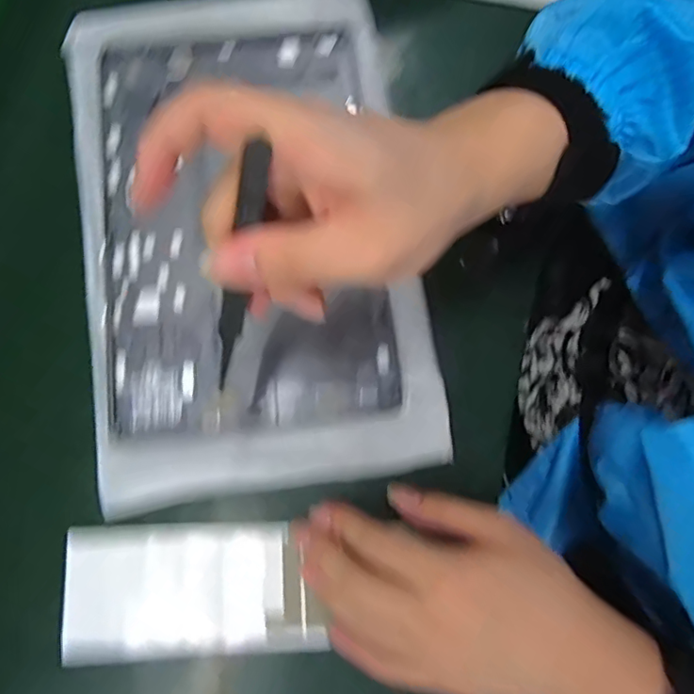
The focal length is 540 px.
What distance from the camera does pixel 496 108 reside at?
23.1cm

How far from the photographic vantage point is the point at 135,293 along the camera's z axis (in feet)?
1.056

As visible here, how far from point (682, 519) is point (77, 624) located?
0.991 feet

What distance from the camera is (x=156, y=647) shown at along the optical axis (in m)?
0.301

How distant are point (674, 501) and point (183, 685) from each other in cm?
26.3

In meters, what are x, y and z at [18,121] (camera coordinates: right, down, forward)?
(-0.376, -0.258, 0.588)

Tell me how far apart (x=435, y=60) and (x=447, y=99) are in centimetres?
3.1

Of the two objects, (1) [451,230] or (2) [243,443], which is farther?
(2) [243,443]

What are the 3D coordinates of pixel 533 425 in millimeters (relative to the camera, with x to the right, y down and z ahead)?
(141, 59, 425)

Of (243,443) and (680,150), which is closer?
(680,150)

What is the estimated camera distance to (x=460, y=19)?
1.192ft

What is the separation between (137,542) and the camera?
0.307m

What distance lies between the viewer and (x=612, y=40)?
24.6cm

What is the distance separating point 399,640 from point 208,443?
0.140 m

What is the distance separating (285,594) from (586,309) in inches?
11.54

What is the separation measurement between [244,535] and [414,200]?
0.715 feet

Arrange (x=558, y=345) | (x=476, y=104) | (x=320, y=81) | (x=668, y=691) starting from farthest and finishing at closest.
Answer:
(x=558, y=345)
(x=320, y=81)
(x=668, y=691)
(x=476, y=104)

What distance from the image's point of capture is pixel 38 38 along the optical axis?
1.911ft

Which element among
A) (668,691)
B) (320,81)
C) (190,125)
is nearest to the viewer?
(190,125)

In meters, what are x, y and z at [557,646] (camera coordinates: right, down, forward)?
(0.094, 0.134, 0.256)

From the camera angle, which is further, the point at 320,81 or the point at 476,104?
the point at 320,81

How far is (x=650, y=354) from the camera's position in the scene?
1.054 ft

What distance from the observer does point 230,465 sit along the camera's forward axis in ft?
1.002
